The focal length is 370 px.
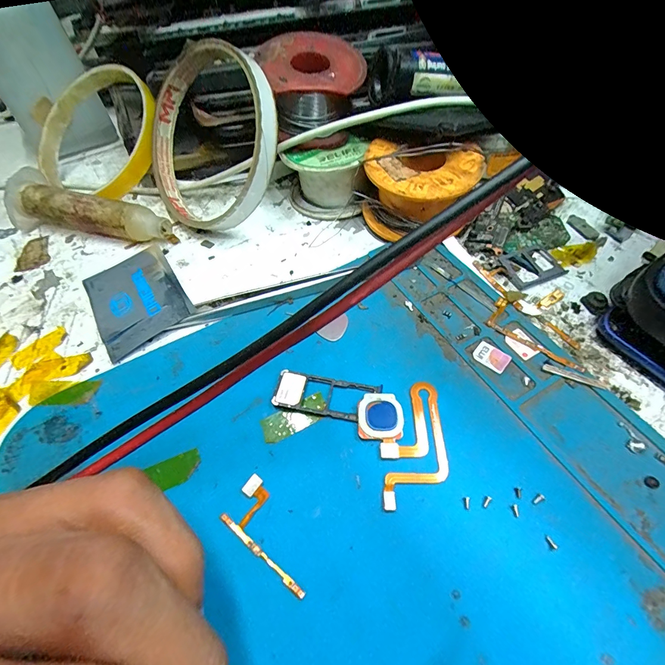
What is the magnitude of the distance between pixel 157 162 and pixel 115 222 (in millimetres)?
43

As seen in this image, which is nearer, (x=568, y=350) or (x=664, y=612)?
(x=664, y=612)

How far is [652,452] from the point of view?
117mm

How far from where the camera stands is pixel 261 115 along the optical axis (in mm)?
153

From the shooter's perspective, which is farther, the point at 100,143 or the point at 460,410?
the point at 100,143

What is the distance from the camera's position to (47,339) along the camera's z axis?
0.161 metres

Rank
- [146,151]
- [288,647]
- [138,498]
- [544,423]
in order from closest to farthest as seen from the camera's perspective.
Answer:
[138,498] → [288,647] → [544,423] → [146,151]

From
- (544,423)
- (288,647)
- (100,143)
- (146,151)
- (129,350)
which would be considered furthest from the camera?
(100,143)

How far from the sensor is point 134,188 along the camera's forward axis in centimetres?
21.1

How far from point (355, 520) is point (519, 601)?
48 mm

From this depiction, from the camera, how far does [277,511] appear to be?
0.114 meters

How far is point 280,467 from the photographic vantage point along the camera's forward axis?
0.122 metres

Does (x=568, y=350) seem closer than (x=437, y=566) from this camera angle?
No

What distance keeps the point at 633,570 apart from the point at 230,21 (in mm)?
272

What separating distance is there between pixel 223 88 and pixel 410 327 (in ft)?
0.505

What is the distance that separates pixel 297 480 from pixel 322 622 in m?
0.037

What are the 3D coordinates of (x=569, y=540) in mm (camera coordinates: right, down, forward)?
(68, 60, 105)

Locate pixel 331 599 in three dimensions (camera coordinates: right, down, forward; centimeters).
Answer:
(0.0, 7.4, 10.2)

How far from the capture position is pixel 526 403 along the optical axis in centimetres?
12.9

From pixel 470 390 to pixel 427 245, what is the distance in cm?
6.7

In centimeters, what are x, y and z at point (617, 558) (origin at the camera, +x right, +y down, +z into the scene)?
(7.9, 6.3, 10.2)

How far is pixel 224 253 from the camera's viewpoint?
187 mm

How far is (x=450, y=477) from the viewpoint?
11.7 centimetres
